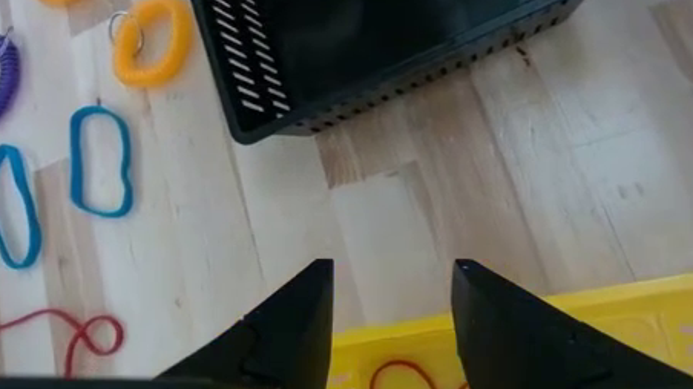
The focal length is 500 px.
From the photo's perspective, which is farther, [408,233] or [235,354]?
[408,233]

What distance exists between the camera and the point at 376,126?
0.23 meters

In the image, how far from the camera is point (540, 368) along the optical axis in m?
0.07

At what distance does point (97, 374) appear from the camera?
26.0cm

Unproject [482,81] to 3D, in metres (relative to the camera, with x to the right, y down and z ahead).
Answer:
(0.061, -0.051, 0.223)

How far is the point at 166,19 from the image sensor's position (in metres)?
0.28

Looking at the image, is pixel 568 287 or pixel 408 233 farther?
pixel 408 233

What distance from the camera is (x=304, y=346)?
0.07 meters

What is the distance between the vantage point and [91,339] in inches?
10.43

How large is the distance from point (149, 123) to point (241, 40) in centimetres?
8.4

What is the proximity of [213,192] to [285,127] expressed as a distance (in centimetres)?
8.3

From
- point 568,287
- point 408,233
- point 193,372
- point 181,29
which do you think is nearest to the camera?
point 193,372

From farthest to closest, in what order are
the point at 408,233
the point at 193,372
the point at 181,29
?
the point at 181,29 → the point at 408,233 → the point at 193,372

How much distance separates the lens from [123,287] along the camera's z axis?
0.26m

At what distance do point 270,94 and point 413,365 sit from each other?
0.446 feet

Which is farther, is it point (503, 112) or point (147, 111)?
point (147, 111)

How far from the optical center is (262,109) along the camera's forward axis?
0.21 meters

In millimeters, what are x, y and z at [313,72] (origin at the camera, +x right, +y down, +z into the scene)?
(-16, -60, 246)

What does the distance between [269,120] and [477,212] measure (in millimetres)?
99

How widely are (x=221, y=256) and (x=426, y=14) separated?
0.15 m

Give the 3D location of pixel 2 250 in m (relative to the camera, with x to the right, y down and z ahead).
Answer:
(-0.203, 0.033, 0.289)

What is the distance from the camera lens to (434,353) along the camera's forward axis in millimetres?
209

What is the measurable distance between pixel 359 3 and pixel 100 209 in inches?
7.06
